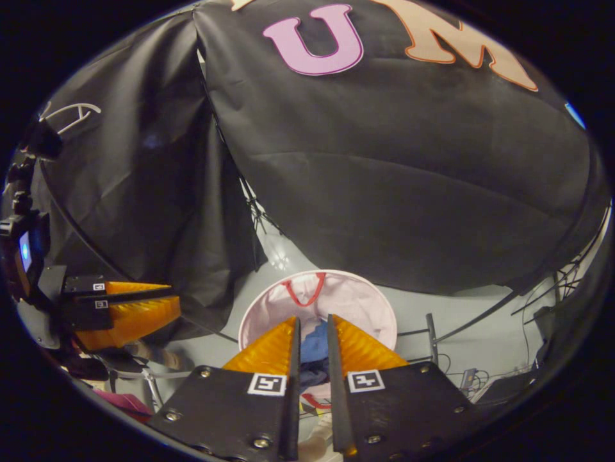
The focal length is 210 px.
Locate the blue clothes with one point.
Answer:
(314,343)

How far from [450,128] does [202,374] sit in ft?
1.821

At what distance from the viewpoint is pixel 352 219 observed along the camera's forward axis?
2.081 feet

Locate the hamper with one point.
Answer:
[366, 301]

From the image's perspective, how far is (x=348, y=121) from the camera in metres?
0.447

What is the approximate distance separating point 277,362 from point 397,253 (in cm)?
62.9

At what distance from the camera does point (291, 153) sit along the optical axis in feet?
1.935

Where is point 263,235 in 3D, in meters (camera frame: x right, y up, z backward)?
(-0.219, -0.023, -1.002)

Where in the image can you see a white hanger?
(69, 112)

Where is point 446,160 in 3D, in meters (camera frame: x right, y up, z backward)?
(0.326, 0.191, -0.370)

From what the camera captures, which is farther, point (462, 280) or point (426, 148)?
point (462, 280)

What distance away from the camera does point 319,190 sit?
2.065 ft

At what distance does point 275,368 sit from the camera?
0.078 m

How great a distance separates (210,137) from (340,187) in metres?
0.533

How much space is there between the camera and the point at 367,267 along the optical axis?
743 millimetres

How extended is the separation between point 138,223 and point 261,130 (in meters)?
0.520

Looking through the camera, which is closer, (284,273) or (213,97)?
(213,97)

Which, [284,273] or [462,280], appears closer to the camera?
[462,280]

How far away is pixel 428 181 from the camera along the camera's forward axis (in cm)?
43.1

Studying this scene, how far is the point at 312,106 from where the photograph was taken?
46.3 cm
